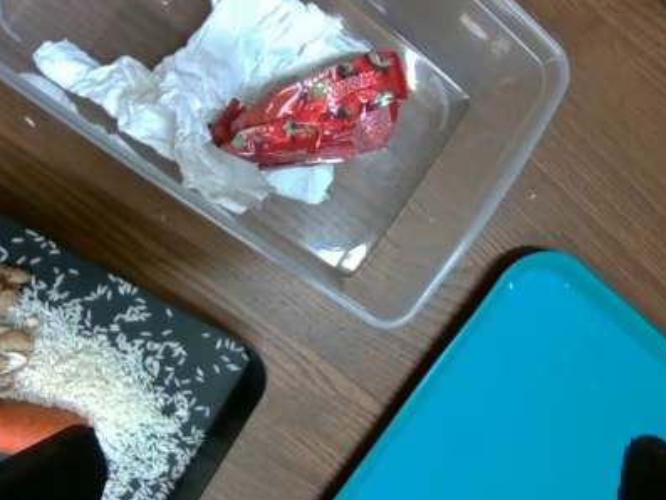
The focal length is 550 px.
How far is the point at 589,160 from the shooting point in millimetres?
411

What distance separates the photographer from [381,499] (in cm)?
40.3

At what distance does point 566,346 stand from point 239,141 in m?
0.29

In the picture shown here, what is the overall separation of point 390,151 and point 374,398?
0.585ft

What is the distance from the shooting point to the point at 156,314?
0.36 metres

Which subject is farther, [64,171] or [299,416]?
[299,416]

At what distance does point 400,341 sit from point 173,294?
16.1 centimetres

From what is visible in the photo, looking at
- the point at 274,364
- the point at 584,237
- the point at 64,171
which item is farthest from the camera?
the point at 584,237

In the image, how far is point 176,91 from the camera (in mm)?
293

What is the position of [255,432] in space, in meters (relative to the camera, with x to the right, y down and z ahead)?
(-0.054, 0.128, 0.382)

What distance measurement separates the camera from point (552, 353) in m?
0.42

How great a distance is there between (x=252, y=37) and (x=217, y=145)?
75mm

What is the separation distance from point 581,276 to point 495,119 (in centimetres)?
14.4

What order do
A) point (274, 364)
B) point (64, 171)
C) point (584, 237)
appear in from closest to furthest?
1. point (64, 171)
2. point (274, 364)
3. point (584, 237)

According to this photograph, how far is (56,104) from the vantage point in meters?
0.26

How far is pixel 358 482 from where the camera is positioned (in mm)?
395

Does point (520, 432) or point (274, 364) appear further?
point (520, 432)

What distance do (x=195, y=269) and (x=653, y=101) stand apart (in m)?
0.37

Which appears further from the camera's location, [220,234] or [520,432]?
[520,432]

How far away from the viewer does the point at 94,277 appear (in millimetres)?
349

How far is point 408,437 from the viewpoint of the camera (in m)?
0.40

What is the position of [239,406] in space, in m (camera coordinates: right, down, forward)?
(-0.063, 0.107, 0.371)

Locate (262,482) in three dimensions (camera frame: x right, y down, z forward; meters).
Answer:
(-0.050, 0.166, 0.386)
